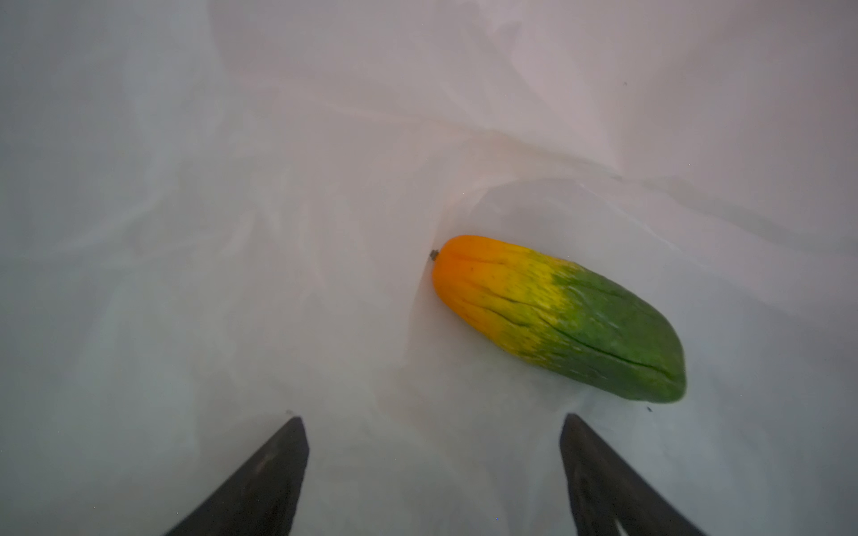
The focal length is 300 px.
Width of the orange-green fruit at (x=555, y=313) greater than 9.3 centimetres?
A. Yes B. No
B

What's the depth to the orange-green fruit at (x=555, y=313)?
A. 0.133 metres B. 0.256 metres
A

